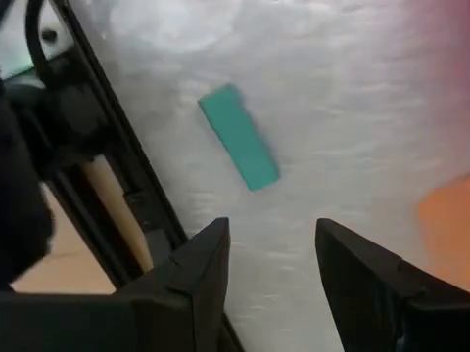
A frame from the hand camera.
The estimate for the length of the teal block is 8 centimeters.
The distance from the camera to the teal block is 21 centimeters.
